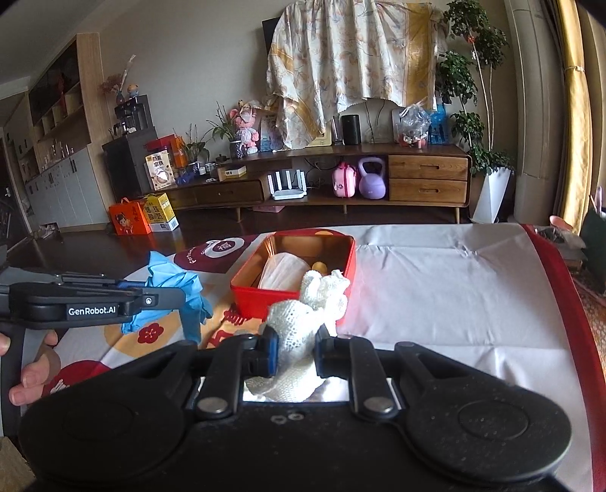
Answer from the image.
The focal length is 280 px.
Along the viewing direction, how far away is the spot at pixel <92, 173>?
7.5ft

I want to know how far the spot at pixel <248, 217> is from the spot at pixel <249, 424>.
7.2ft

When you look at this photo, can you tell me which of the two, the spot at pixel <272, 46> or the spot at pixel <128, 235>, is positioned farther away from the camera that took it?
the spot at pixel <128, 235>

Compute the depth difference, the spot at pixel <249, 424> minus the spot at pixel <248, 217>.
-7.0ft

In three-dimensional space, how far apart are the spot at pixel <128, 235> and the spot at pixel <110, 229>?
1.4ft

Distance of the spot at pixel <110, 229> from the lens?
8.2ft

